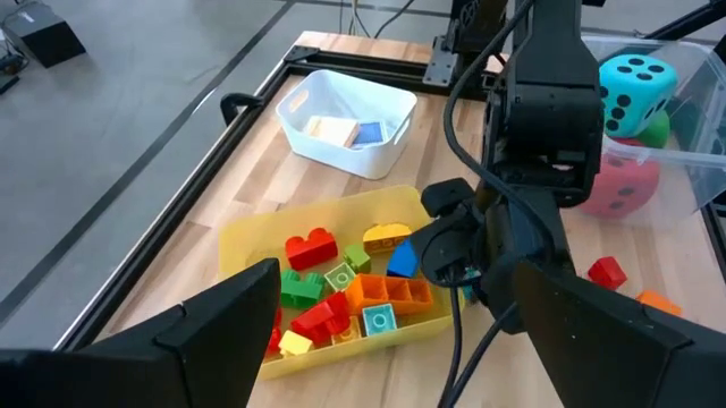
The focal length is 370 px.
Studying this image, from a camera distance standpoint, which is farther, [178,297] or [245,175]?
[245,175]

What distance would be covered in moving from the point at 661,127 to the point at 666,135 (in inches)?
0.62

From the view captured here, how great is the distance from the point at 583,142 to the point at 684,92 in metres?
0.466

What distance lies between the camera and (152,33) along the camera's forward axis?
2809mm

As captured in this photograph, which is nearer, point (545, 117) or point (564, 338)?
point (564, 338)

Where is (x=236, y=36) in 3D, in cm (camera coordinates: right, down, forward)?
(-97.0, -127.8, 272.9)

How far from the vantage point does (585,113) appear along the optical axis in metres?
0.245

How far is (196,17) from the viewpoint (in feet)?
9.670

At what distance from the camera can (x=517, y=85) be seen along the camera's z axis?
252mm

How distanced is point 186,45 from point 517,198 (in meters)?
3.046

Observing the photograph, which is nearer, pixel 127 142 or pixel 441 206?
pixel 441 206

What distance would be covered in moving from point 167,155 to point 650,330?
2.220 metres

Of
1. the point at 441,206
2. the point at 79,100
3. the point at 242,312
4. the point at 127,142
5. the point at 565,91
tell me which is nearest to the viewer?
the point at 242,312

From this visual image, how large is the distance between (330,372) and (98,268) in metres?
1.593

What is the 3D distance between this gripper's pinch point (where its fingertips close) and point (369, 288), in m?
0.315

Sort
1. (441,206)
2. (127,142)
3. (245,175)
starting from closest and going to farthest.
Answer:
(441,206)
(245,175)
(127,142)

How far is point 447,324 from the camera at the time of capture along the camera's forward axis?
1.324 feet

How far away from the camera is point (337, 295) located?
40.6cm

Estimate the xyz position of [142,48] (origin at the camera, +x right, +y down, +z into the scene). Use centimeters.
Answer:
(-165.2, -117.6, 268.0)

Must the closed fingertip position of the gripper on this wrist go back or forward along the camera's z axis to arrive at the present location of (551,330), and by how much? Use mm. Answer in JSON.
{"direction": "back", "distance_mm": 22}

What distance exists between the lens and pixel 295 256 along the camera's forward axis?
461 mm

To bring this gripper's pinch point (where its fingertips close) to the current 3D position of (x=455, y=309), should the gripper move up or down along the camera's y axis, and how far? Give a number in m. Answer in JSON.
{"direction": "down", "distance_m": 0.083}

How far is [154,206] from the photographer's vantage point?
1743mm

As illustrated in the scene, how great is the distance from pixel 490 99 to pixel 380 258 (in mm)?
269

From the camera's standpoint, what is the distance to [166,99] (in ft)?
7.460

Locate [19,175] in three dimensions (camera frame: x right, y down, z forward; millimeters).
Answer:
(-1833, -171, 1922)

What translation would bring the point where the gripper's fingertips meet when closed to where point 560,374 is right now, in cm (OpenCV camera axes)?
(3.6, 2.0, -2.4)
